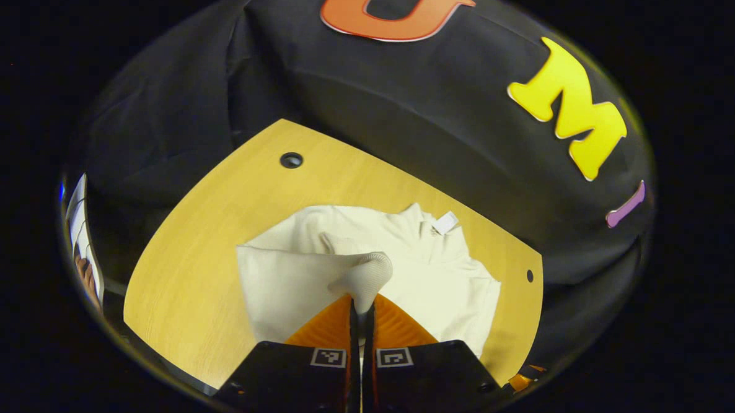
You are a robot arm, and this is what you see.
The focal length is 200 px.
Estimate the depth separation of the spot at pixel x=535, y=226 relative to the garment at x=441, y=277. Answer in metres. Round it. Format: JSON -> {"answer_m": 0.12}
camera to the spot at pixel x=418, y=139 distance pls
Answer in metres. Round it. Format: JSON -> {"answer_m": 0.42}
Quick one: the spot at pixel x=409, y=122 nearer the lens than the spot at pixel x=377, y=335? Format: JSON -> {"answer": false}
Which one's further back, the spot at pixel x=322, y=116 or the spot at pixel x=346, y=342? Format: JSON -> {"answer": "spot at pixel x=322, y=116"}
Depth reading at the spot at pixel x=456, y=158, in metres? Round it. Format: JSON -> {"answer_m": 0.42}
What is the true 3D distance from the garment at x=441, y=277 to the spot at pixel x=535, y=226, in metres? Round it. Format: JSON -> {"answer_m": 0.43}
